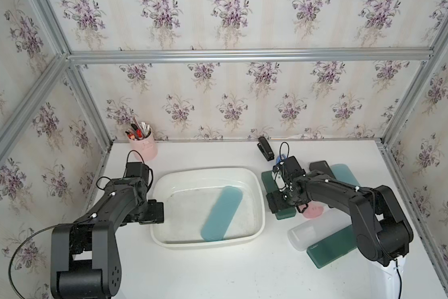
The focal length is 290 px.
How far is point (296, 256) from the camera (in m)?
0.918
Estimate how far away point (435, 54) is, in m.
0.958
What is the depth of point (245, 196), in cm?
105.3
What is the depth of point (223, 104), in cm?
114.6
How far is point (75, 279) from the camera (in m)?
0.468
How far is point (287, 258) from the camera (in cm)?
91.2
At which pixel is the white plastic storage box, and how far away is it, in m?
(190, 194), 1.060 m
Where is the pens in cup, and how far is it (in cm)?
(135, 134), 107.3 cm
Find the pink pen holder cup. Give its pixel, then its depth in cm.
(147, 146), 109.9 cm
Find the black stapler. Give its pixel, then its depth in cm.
(265, 148), 116.3 cm
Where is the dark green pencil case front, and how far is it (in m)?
(323, 252), 0.909 m
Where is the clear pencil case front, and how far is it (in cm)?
(302, 236), 94.3 cm
